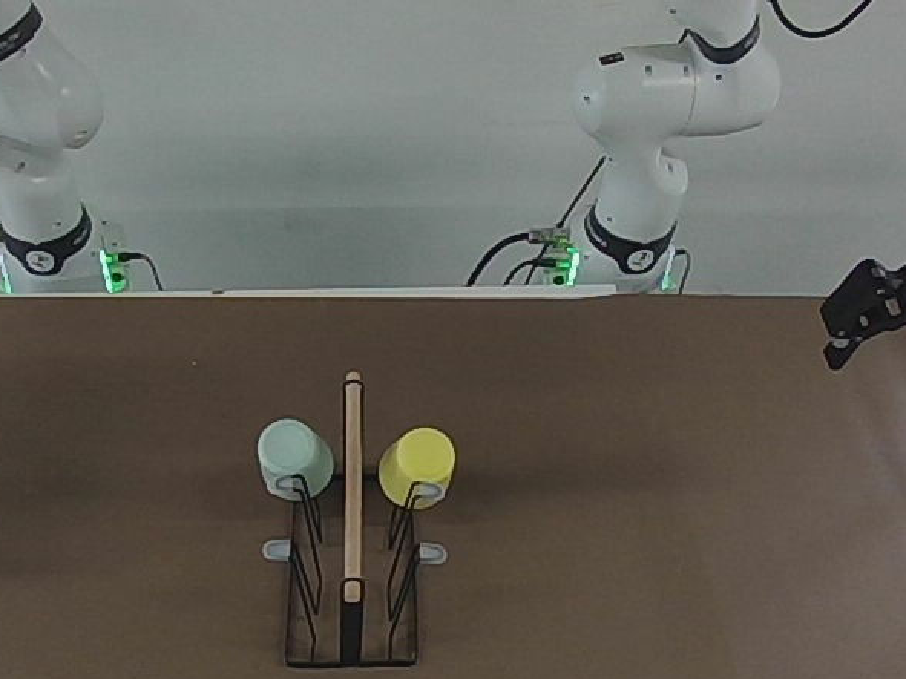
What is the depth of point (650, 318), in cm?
123.1
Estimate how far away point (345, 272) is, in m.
2.037
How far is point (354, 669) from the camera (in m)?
0.939
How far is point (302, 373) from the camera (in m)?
1.171
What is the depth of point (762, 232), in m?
1.995
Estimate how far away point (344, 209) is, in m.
1.904
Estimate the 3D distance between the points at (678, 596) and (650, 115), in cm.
57.3
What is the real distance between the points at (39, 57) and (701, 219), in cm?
141.5
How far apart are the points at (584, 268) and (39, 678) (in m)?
0.924
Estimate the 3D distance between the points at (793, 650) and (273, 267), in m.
1.379
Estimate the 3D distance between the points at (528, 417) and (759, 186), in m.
1.108
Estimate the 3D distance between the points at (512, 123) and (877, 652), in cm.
118.2
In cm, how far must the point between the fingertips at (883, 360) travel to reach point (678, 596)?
32.7
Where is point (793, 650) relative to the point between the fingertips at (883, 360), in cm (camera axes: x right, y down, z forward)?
1.5, 27.2, 18.7
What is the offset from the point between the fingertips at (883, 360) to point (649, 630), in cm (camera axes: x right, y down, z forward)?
-12.7, 25.4, 20.2
